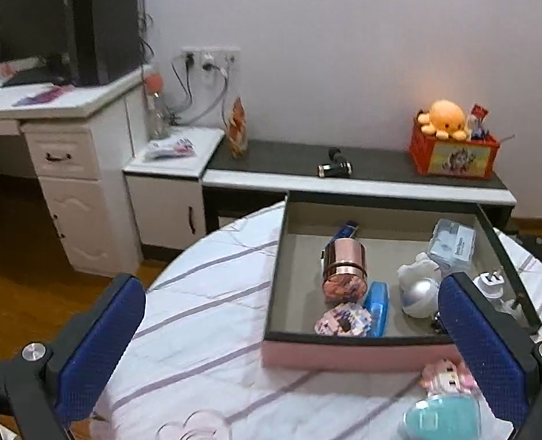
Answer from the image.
(1) What's the z-distance of point x=218, y=226 from the camera in cm?
Solution: The depth is 133.0 cm.
(2) Looking at this photo, is point x=297, y=74 or point x=496, y=379 farther from where the picture was taken?
Solution: The more distant is point x=297, y=74.
(3) Quick one: depth of point x=89, y=19 in cm?
Solution: The camera is 93.8 cm from point x=89, y=19.
(4) What's the as-the-crow-flies distance from point x=89, y=19 to point x=218, y=226 in cm?
Solution: That's roughly 88.8 cm.
(5) How far apart are point x=277, y=307 and point x=496, y=379 in real space, point to point in cm?
Solution: My estimate is 31.9 cm.
